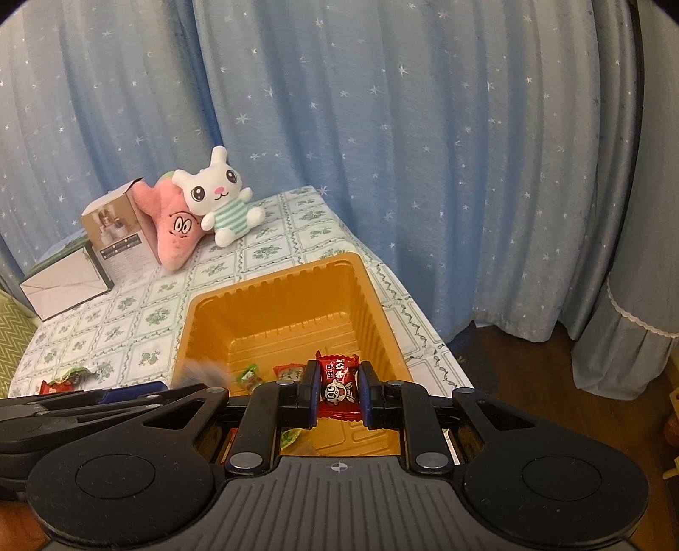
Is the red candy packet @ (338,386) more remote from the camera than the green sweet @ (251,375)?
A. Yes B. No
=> B
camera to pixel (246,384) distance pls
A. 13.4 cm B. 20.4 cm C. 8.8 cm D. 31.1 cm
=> D
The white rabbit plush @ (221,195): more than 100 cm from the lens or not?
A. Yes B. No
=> B
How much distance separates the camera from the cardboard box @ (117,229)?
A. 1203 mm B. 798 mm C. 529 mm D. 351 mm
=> C
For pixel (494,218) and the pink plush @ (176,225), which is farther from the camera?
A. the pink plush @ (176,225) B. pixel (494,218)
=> B
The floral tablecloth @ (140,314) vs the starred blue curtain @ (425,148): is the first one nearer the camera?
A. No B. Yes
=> B
